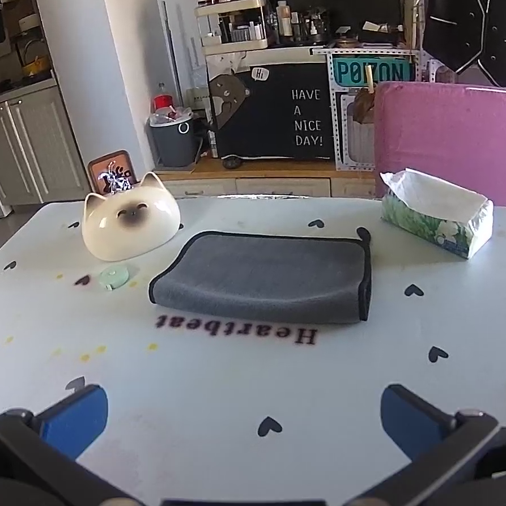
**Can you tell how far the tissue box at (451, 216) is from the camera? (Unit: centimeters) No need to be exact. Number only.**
56

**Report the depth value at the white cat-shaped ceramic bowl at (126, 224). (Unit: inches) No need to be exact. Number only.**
27

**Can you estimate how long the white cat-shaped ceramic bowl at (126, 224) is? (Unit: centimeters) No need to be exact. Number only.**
18

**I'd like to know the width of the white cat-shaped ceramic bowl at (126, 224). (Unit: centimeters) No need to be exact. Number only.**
11

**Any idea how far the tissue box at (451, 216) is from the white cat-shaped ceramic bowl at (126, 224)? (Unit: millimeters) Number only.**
510

